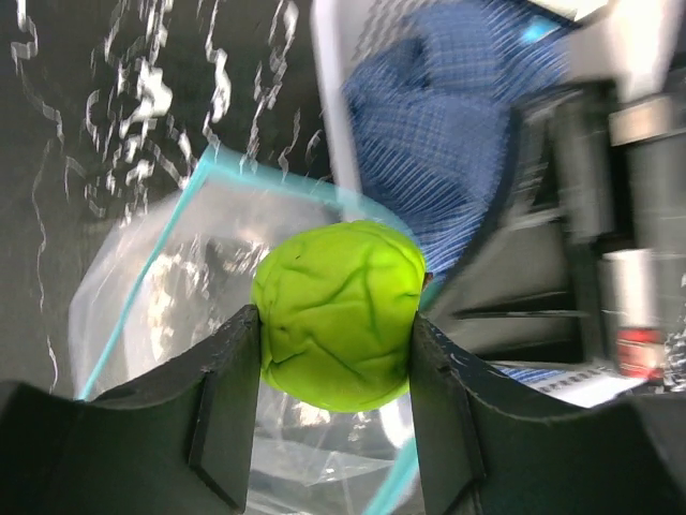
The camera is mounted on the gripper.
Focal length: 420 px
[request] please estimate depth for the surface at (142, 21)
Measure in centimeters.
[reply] 32.8 centimeters
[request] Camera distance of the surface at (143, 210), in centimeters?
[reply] 34.1 centimeters
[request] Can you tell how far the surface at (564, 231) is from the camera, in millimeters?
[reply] 150 millimeters
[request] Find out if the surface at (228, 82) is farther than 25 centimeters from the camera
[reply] yep
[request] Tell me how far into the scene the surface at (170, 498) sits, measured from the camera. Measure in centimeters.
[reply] 6.6 centimeters
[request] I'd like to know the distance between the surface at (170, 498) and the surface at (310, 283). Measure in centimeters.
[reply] 7.2 centimeters
